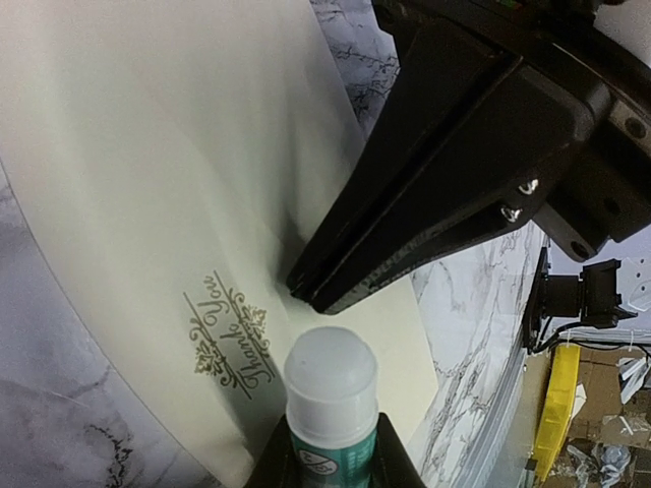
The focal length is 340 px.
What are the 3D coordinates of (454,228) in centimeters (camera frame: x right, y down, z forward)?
(3.8, -0.7, 10.3)

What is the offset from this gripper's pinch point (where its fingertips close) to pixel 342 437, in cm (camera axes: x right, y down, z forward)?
(0.1, -1.8, -3.5)

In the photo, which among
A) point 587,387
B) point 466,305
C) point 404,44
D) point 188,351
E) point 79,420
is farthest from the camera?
point 587,387

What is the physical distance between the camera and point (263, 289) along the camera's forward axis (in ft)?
0.300

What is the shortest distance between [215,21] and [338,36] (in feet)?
0.187

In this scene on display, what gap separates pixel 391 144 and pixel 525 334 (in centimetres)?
39.9

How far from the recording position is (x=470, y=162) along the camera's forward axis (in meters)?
0.067

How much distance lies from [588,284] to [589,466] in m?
3.095

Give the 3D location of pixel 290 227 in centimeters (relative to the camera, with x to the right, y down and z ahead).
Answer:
(-1.2, -0.7, 9.9)

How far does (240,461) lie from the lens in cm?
8.3

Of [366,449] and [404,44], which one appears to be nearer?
[366,449]

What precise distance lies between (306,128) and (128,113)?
0.056m

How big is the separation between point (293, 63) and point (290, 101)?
0.57 inches

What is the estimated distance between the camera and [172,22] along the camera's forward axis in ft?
0.226

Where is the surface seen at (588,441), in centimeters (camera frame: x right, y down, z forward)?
(214.2, 159.4, 200.7)

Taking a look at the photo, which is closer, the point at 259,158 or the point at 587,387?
the point at 259,158

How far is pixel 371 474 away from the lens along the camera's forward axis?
0.071m

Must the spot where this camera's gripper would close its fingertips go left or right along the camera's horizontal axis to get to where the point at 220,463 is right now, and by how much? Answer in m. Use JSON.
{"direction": "left", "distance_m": 0.032}

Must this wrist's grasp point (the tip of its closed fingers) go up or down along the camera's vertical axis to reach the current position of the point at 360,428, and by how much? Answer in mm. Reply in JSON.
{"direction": "up", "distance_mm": 19}

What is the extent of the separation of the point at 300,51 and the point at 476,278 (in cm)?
18.3

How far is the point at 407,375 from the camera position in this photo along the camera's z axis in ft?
0.485

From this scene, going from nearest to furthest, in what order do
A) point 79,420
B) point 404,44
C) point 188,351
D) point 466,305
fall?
point 79,420 < point 188,351 < point 404,44 < point 466,305

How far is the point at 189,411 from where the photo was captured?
0.241ft

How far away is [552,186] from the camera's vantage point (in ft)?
0.254

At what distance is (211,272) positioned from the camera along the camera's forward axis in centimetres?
8.0

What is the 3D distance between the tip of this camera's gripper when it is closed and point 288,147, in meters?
0.085

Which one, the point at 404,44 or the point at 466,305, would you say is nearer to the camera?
the point at 404,44
